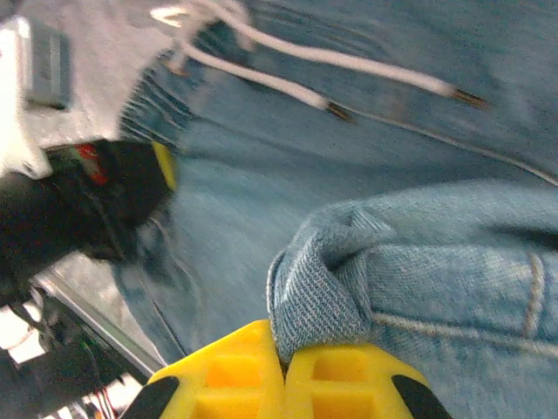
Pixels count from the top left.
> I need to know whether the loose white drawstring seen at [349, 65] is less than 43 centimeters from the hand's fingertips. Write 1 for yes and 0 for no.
1
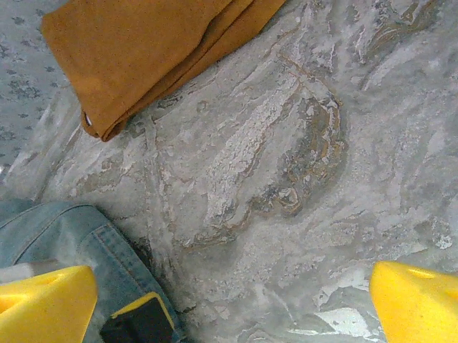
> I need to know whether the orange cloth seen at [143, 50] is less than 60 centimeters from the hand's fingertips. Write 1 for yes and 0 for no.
1
